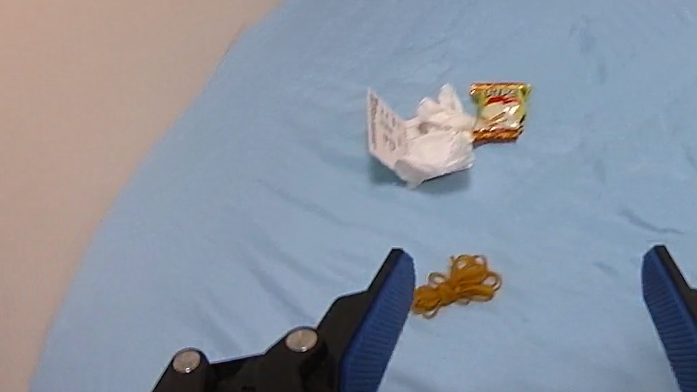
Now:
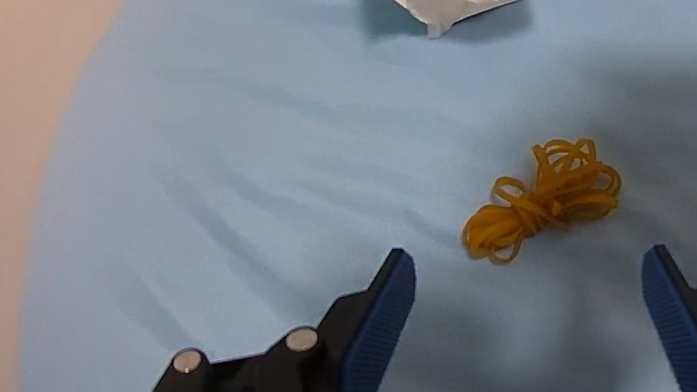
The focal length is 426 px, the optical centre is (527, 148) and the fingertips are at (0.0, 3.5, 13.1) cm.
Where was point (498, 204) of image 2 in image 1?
[430, 286]
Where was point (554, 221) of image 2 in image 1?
[457, 298]
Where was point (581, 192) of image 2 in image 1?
[474, 283]
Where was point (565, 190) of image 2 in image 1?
[464, 281]
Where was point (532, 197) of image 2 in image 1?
[447, 283]
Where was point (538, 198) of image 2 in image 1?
[449, 283]
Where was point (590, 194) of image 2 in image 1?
[479, 286]
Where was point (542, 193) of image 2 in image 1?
[452, 281]
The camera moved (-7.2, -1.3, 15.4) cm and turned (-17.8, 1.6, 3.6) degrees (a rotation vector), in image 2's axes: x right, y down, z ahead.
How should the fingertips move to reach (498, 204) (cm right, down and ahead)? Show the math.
Same point in image 1: (430, 286)
Lens distortion: too large to triangulate
Estimated depth: about 19.7 cm
Right of the camera = (x - centre x) * depth / focal length = (498 - 527) * 19.7 / 426 = -1.3 cm
Down from the camera = (y - centre y) * depth / focal length = (204 - 148) * 19.7 / 426 = 2.6 cm
Offset = (right, down, depth) - fingertips = (-1.3, 2.6, 19.7) - (0.0, 3.5, 13.1) = (-1.3, -0.9, 6.6) cm
Between the fingers? no
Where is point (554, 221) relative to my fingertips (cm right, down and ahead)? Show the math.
Same point in image 1: (457, 298)
Lens distortion: small
With the camera's turn undone = (457, 298) rotated by (17.8, -1.6, -3.6) degrees = (454, 164)
Disparity in x = 454 - 554 = -100 px
Pixels from centre = 454 - 527 = -73 px
Depth = (focal length * move right - pixels from centre * move ahead) / disparity = (426 * (-7.2) - (-73) * 15.4) / (-100) = (-3067.2 - (-1124.2)) / (-100) = -1943 / (-100) = 19.4 cm
Right of the camera = (x - centre x) * depth / focal length = (554 - 527) * 19.4 / 426 = 1.2 cm
Down from the camera = (y - centre y) * depth / focal length = (221 - 148) * 19.4 / 426 = 3.3 cm
Offset = (right, down, depth) - fingertips = (1.2, 3.3, 19.4) - (0.0, 3.5, 13.1) = (1.2, -0.2, 6.3) cm
Between the fingers? no
